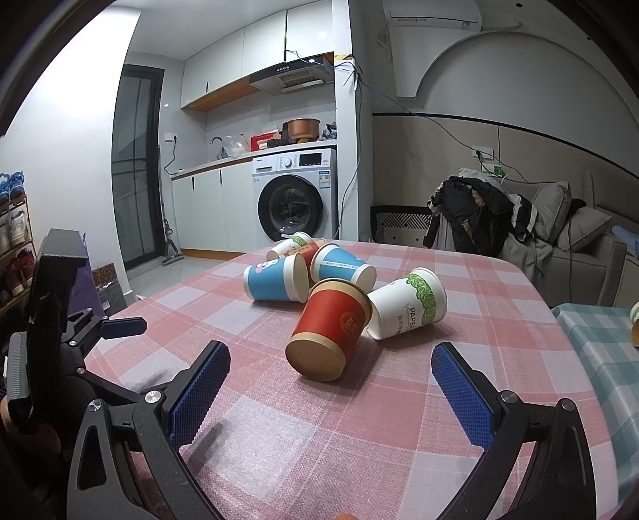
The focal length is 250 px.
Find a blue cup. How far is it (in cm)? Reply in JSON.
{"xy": [282, 279], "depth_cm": 32.9}
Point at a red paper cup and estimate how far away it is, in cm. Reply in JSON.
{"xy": [336, 315], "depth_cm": 21.8}
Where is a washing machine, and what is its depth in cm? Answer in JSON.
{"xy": [294, 185], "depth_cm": 149.6}
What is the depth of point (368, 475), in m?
0.123
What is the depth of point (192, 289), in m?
0.418
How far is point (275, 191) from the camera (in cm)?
157.7
